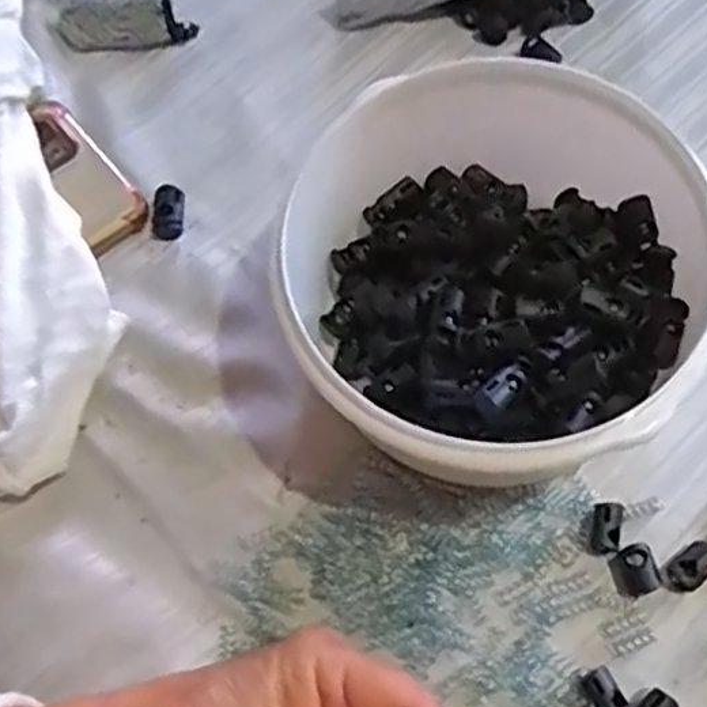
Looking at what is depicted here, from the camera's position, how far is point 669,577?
1.097ft

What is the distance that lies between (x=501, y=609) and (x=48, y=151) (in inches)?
11.60

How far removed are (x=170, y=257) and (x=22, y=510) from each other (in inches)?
5.20

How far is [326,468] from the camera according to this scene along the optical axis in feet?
1.215

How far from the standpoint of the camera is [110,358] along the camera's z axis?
398mm

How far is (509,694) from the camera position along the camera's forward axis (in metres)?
0.322

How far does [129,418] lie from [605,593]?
21.5 cm

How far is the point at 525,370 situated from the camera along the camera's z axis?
322 mm

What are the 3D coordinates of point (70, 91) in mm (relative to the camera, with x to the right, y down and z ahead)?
(-140, -128, 476)

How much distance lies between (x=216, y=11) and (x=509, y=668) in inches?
14.10

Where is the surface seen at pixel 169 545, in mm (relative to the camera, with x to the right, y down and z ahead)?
(-75, 81, 365)

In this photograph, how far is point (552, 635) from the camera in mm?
330

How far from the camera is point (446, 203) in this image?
38.4 centimetres

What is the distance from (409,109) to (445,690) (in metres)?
0.229

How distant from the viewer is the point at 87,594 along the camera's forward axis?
1.158 feet

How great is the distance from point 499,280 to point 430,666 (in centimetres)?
15.6

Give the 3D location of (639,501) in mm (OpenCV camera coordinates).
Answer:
(118, 61, 348)

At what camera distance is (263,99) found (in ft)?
1.508
